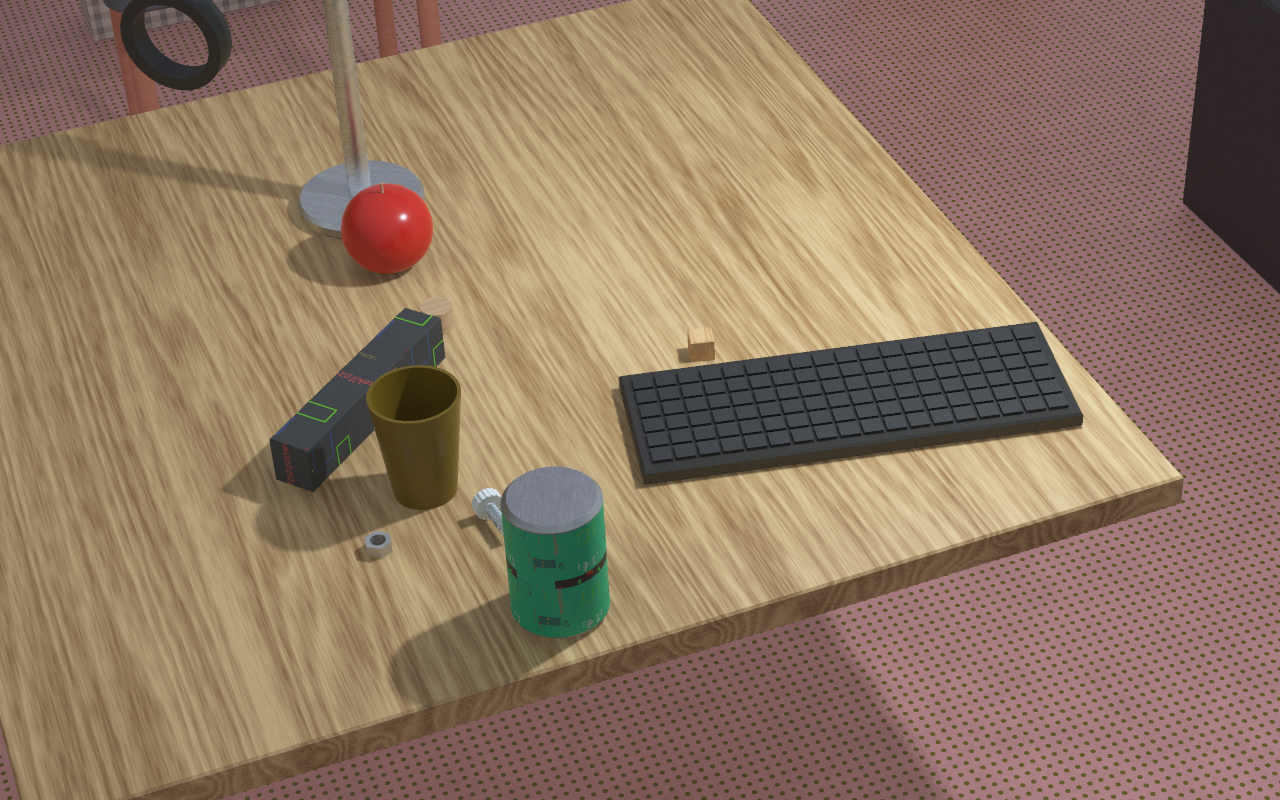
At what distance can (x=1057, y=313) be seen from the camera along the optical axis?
3245 millimetres

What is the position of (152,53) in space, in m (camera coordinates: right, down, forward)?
(-0.451, -0.320, 2.273)

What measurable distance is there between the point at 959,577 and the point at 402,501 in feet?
3.534

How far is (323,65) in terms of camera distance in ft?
12.602

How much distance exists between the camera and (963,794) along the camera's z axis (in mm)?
2582

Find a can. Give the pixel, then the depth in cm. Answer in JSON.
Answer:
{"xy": [556, 551], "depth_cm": 175.4}

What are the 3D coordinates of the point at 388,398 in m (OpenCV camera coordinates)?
(-0.197, -0.001, 1.924)

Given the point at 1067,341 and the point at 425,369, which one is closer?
the point at 425,369

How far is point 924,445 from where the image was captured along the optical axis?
6.448 ft

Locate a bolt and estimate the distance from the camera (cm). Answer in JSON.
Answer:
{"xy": [489, 507], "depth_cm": 190.8}

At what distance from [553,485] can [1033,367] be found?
18.18 inches

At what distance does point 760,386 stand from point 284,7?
7.173 feet

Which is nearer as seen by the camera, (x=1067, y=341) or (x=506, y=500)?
(x=506, y=500)

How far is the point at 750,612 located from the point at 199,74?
0.789m

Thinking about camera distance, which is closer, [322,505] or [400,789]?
[322,505]

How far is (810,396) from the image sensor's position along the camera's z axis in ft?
6.568

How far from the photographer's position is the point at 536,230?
223.7cm

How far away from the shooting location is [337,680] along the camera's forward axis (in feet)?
5.861

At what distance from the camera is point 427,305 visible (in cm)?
211.5
